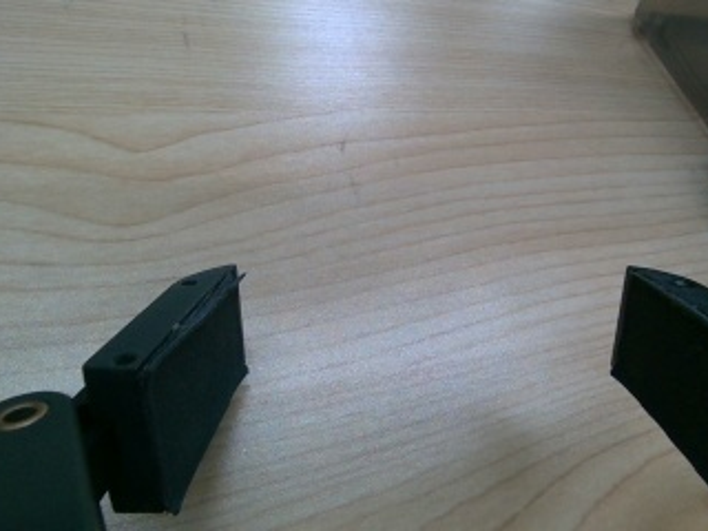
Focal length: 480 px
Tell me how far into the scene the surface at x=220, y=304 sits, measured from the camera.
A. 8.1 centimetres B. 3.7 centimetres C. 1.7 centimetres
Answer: A. 8.1 centimetres
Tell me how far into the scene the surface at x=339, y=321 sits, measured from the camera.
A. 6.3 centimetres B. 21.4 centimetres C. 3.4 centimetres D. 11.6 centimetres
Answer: D. 11.6 centimetres
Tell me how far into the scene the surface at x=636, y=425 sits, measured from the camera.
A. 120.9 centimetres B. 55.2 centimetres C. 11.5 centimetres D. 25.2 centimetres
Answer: C. 11.5 centimetres
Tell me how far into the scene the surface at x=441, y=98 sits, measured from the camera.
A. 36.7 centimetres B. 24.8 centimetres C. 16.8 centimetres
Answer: C. 16.8 centimetres
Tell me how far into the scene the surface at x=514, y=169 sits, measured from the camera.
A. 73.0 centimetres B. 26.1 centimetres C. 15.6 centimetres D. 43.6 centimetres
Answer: C. 15.6 centimetres
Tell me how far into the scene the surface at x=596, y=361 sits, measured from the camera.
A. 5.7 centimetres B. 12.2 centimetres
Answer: B. 12.2 centimetres
